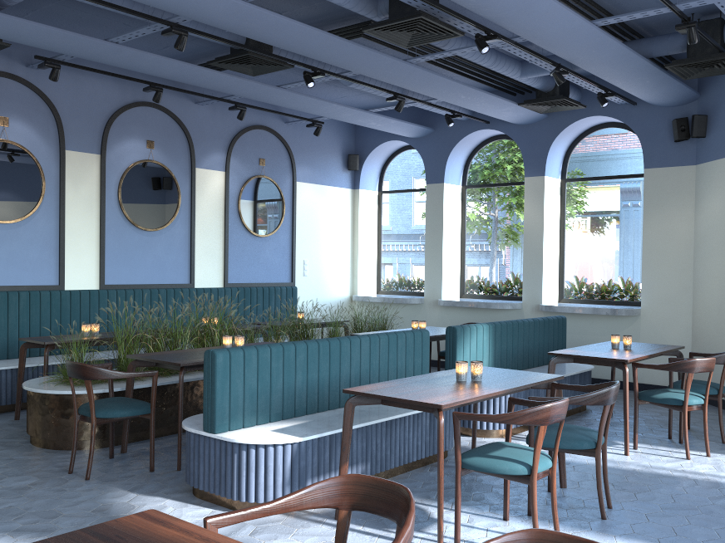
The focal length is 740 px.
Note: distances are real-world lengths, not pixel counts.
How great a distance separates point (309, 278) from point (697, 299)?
5.36 metres

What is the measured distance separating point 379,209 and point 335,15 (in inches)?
200

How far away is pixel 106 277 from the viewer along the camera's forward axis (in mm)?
8515

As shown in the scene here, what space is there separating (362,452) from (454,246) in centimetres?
645

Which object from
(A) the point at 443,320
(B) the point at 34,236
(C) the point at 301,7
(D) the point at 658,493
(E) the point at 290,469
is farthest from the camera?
(A) the point at 443,320

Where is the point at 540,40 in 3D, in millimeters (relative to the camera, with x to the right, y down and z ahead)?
(1500, -1947, 6194)

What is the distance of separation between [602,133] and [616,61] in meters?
2.96

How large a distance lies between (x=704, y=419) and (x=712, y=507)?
1.41 metres

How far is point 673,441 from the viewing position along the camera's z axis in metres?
6.25

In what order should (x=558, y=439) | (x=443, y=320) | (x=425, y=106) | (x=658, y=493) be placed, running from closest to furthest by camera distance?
(x=558, y=439) → (x=658, y=493) → (x=425, y=106) → (x=443, y=320)

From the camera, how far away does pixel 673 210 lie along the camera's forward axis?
28.1ft

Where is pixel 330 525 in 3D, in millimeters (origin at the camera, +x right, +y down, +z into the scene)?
(-180, 1433, 4147)

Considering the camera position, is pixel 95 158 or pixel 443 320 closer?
pixel 95 158

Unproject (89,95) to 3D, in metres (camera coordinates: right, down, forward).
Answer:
(-3.05, -1.97, 8.33)

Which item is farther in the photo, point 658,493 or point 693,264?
point 693,264

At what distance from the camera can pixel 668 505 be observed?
14.9 feet

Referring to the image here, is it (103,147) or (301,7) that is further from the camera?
(103,147)

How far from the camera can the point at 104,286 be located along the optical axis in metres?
8.47

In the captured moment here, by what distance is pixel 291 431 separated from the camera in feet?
14.8

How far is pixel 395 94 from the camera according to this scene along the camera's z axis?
28.0 feet

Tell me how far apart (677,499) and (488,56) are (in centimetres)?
474

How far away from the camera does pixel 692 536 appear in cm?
401

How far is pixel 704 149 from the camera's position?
8.22 metres
